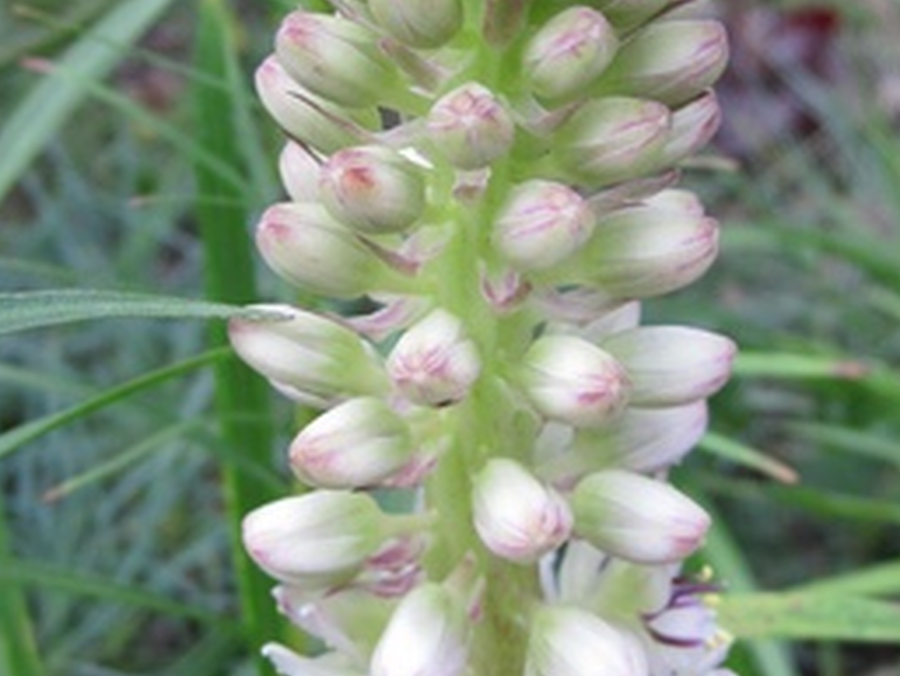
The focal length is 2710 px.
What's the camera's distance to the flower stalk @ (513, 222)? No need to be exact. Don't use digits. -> Thirty centimetres
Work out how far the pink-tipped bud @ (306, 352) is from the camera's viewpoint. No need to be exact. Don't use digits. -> Thirty-one centimetres
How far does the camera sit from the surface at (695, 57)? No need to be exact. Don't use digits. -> Thirty centimetres
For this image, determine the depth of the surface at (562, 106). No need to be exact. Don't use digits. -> Thirty centimetres
